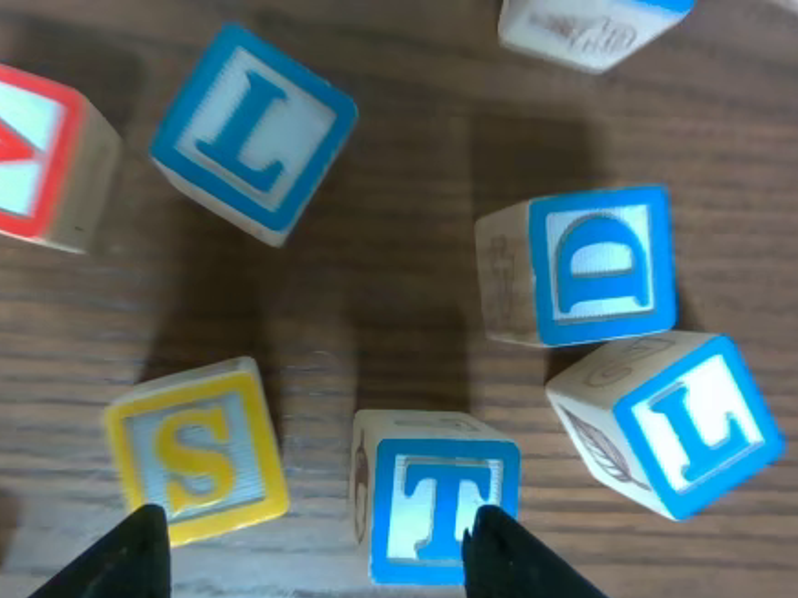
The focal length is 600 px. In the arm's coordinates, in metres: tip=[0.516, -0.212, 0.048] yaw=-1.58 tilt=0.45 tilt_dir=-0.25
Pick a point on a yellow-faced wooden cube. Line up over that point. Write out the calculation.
Yellow-faced wooden cube: pixel (189, 423)
Where the gripper would land: (294, 498)
Error right in the picture ≈ -0.021 m
Error up in the picture ≈ 0.015 m
Picture right, in the arm's axes = (cos(yaw), sin(yaw)) = (cos(-1.58), sin(-1.58)) = (-0.009, -1.000)
Picture up, in the arm's axes = (-sin(yaw), cos(yaw)) = (1.000, -0.009)
Move = error right × picture right + error up × picture up = -0.021 × (-0.009, -1.000) + 0.015 × (1.000, -0.009) = (0.015, 0.021) m
Target = tip + move = (0.516, -0.212) + (0.015, 0.021) = (0.531, -0.191) m
Distance to move = √(0.015² + 0.021²) = 0.026 m
Lined up already (within 0.02 m)? 0.026 ≥ 0.02, so no
